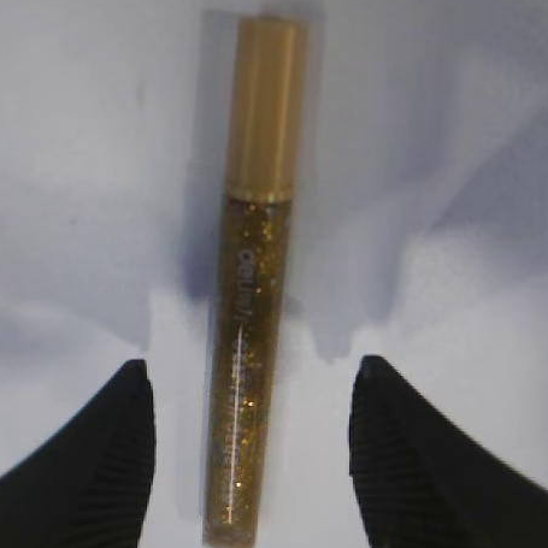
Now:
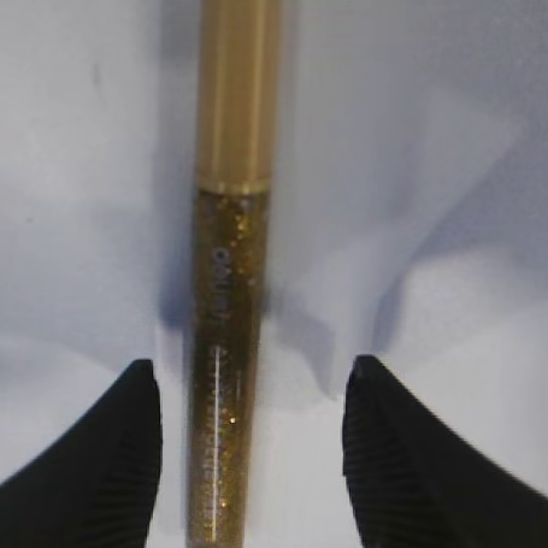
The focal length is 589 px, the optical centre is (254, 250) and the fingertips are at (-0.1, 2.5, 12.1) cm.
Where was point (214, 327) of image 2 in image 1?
[237, 322]
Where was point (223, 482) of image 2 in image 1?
[241, 467]
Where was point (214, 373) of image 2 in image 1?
[236, 365]
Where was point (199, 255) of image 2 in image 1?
[226, 255]
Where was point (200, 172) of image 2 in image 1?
[230, 182]
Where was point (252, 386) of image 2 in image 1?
[270, 378]
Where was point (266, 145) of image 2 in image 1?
[291, 159]
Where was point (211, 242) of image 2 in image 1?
[238, 244]
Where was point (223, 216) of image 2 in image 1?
[250, 221]
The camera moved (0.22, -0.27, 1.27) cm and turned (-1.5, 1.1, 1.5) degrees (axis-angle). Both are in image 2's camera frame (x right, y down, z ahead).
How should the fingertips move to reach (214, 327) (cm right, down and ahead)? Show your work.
Match in image 1: (237, 322)
Lens distortion: small
Without the rotation = (237, 322) rotated by (1.5, -1.1, -1.5) degrees = (227, 307)
Shift in y = 307 - 327 = -20 px
Pixels from centre = 307 - 250 = 57 px
Depth = (focal length * move down - pixels from centre * move ahead) / shift = (589 * (-0.27) - 57 * 1.27) / (-20) = (-159.03 - 72.39) / (-20) = -231.42 / (-20) = 11.6 cm
Right of the camera = (x - centre x) * depth / focal length = (214 - 254) * 11.6 / 589 = -0.8 cm
Down from the camera = (y - centre y) * depth / focal length = (327 - 250) * 11.6 / 589 = 1.5 cm
Offset = (right, down, depth) - fingertips = (-0.8, 1.5, 11.6) - (-0.1, 2.5, 12.1) = (-0.7, -1.0, -0.5) cm
Would closing now pinch that exact spot? maybe
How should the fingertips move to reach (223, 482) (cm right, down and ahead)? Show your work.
Match in image 1: (241, 467)
Lens distortion: small
Without the rotation = (241, 467) rotated by (1.5, -1.1, -1.5) degrees = (235, 450)
Shift in y = 450 - 482 = -32 px
Pixels from centre = 450 - 250 = 200 px
Depth = (focal length * move down - pixels from centre * move ahead) / shift = (589 * (-0.27) - 200 * 1.27) / (-32) = (-159.03 - 254) / (-32) = -413.03 / (-32) = 12.9 cm
Right of the camera = (x - centre x) * depth / focal length = (223 - 254) * 12.9 / 589 = -0.7 cm
Down from the camera = (y - centre y) * depth / focal length = (482 - 250) * 12.9 / 589 = 5.1 cm
Offset = (right, down, depth) - fingertips = (-0.7, 5.1, 12.9) - (-0.1, 2.5, 12.1) = (-0.6, 2.6, 0.8) cm
Would closing now pinch that exact spot? no
